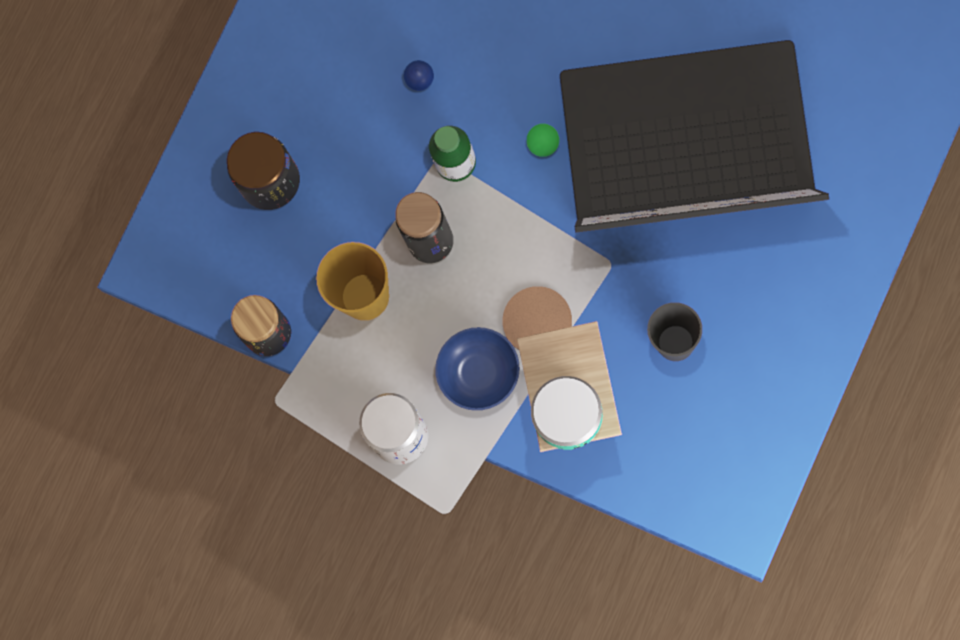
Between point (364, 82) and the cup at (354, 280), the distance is 0.3 m.
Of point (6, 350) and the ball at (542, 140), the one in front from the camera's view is the ball at (542, 140).
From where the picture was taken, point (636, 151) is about 3.0 m away.
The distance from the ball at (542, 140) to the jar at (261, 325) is 0.4 m.
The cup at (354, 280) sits 3.0 m from the camera.
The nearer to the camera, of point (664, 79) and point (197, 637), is point (664, 79).
